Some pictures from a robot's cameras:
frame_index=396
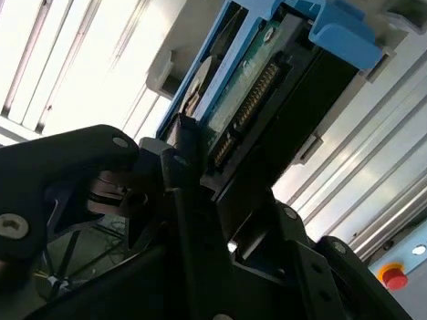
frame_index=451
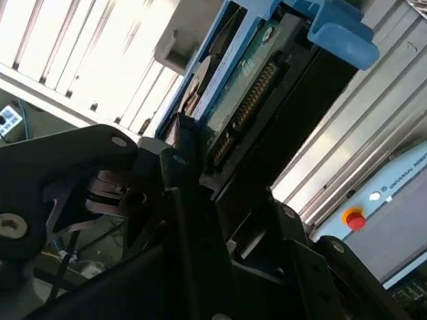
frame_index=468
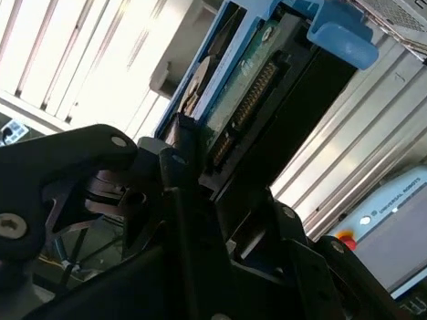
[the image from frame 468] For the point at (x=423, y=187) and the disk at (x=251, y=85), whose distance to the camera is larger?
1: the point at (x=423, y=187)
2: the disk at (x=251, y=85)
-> 1: the point at (x=423, y=187)
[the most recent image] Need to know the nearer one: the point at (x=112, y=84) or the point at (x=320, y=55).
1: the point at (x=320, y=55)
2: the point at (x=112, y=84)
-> 1: the point at (x=320, y=55)
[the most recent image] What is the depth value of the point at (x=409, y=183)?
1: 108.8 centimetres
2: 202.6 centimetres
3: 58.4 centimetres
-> 3: 58.4 centimetres
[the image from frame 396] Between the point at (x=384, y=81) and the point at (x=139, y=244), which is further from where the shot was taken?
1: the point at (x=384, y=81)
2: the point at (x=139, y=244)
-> 1: the point at (x=384, y=81)
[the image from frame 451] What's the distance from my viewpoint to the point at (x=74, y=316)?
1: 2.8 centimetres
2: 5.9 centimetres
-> 2: 5.9 centimetres
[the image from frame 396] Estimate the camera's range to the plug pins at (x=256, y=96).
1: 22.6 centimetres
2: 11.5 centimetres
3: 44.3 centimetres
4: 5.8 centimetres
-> 2: 11.5 centimetres
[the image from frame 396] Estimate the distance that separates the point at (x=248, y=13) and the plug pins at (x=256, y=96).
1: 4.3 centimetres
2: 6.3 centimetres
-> 2: 6.3 centimetres
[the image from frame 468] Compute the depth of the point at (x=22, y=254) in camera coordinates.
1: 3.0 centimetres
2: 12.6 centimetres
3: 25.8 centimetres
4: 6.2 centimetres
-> 4: 6.2 centimetres
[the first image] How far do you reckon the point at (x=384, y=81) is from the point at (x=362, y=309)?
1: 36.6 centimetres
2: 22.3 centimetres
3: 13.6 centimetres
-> 1: 36.6 centimetres
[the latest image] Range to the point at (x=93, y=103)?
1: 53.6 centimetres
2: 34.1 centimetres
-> 1: 53.6 centimetres
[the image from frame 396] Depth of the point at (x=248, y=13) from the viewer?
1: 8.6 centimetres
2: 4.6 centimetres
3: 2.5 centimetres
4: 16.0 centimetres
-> 4: 16.0 centimetres
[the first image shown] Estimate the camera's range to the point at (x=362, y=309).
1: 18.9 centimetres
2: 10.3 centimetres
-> 2: 10.3 centimetres
